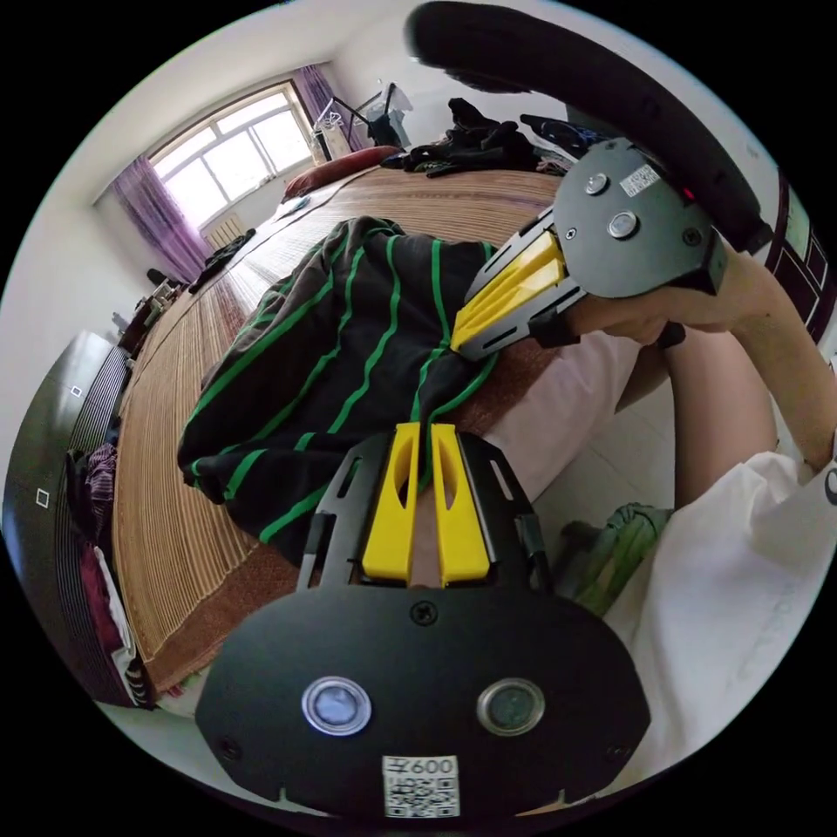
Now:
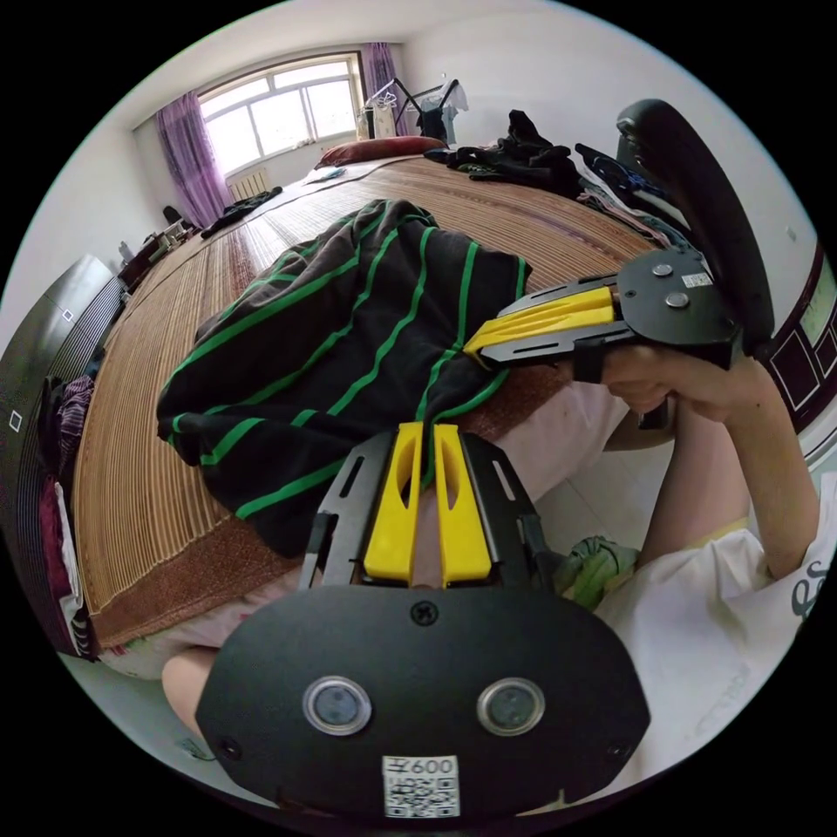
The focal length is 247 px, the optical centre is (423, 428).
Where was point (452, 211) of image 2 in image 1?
[417, 214]
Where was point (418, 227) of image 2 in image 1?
[381, 239]
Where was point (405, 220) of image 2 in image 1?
[369, 235]
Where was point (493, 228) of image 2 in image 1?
[459, 220]
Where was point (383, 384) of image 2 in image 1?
[375, 394]
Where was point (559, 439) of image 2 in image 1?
[561, 412]
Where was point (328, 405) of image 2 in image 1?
[327, 425]
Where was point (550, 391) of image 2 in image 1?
[541, 366]
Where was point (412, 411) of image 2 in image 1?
[407, 413]
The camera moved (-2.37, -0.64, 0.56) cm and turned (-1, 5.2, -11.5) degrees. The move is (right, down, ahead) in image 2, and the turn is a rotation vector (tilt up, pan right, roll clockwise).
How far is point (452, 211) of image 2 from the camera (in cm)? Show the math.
In image 1: (417, 214)
Lens distortion: too large to triangulate
Depth by eye ~ 46.9 cm
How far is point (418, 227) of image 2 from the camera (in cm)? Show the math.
In image 1: (381, 239)
Lens distortion: too large to triangulate
Depth by eye ~ 27.8 cm
